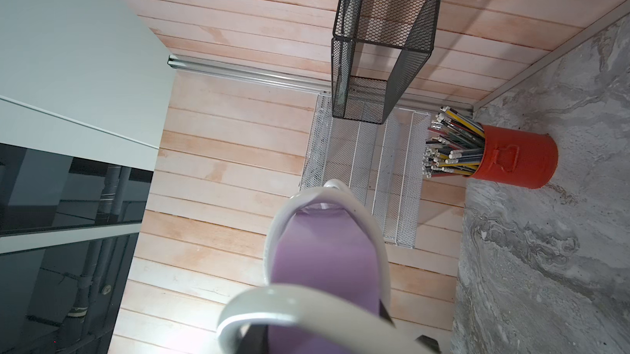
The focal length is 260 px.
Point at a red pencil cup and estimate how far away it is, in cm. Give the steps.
Pixel: (520, 154)
Edges: (483, 152), (556, 165)
Size in the image = √((556 − 483)² + (165 − 152)²) = 74 px
Actual size ≈ 11.5 cm
Distance from the camera = focal length × actual size ÷ size in the image = 260 × 11.5 ÷ 74 = 40.4 cm
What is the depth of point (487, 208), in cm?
58.5
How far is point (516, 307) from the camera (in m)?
0.453
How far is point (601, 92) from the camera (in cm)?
35.9
